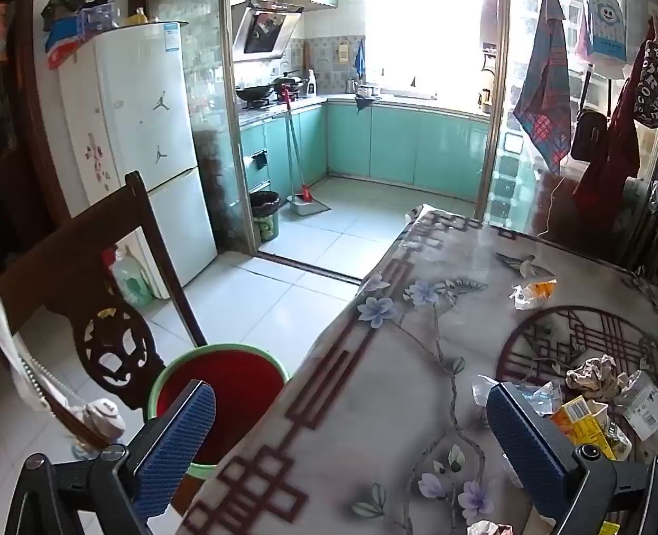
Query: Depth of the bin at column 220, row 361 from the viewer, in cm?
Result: Depth: 55.6 centimeters.
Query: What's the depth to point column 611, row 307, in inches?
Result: About 17.8 inches.
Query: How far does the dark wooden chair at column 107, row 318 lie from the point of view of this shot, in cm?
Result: Estimated at 49.2 centimeters.
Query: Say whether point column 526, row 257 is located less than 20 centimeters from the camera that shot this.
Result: no
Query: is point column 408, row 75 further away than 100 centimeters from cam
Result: yes
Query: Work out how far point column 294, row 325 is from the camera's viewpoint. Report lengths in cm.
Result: The depth is 150.0 centimeters.
